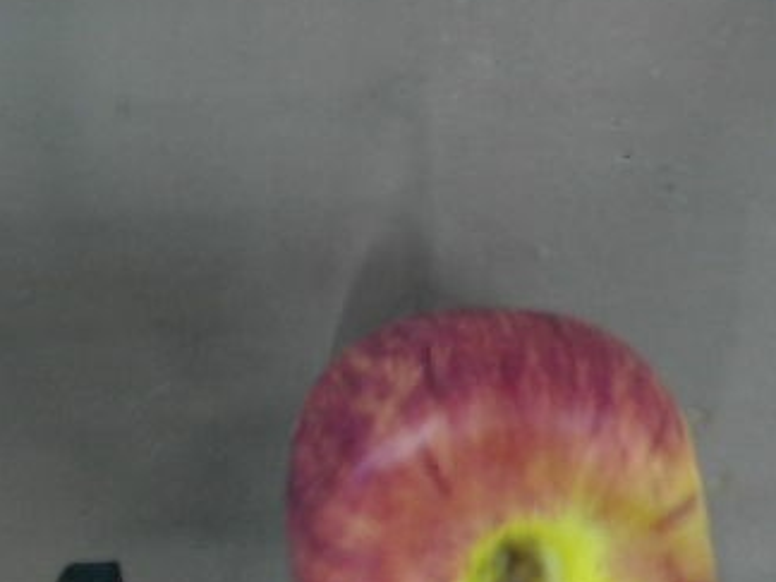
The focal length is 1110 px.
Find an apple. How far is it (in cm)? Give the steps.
Pixel: (504, 556)
Edges: (291, 547), (710, 547)
Size in the image = 710 − 291 = 419 px
True size ≈ 7.3 cm
Depth = focal length × true size ÷ size in the image = 1110 × 7.3 ÷ 419 = 19.3 cm
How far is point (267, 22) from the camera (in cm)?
21.5
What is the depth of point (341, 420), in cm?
19.2
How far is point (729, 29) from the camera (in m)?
0.214
